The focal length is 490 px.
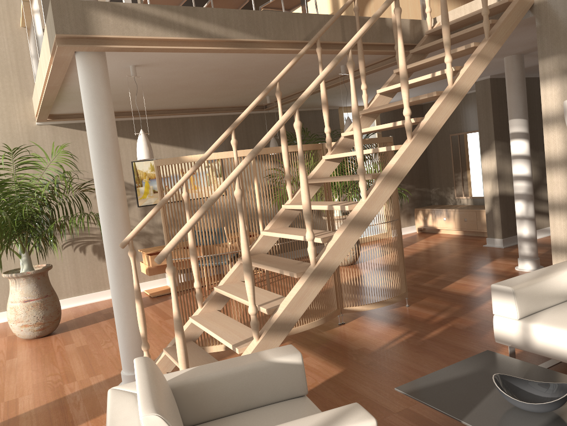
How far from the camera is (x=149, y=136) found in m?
6.88

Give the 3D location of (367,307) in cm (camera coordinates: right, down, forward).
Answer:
(76, 85, 446)

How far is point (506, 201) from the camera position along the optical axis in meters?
7.00

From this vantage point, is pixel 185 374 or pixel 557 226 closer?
pixel 185 374

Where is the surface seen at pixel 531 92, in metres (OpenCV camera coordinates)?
(3.65, -1.76, 7.22)

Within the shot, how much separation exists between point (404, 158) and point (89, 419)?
2639 mm

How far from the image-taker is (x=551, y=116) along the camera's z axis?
12.4 ft

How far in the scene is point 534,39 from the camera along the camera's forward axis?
4682mm

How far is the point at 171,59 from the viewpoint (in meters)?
4.12

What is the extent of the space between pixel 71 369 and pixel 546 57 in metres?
4.55

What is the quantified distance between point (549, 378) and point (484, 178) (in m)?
5.13

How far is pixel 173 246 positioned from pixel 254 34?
2082 millimetres

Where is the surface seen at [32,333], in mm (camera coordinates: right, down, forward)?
(-2579, 1231, 5044)

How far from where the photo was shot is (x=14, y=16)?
19.9ft

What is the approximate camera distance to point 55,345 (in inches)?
191

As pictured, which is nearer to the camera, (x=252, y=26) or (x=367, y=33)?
(x=252, y=26)

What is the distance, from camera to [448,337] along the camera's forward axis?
3857 mm

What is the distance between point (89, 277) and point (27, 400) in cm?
307

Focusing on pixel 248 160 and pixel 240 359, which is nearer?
pixel 240 359

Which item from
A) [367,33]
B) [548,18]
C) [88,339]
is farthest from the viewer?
[88,339]

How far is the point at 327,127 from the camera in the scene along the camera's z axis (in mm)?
4002

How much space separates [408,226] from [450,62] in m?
6.12

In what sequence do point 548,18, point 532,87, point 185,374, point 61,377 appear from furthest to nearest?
point 532,87 → point 61,377 → point 548,18 → point 185,374
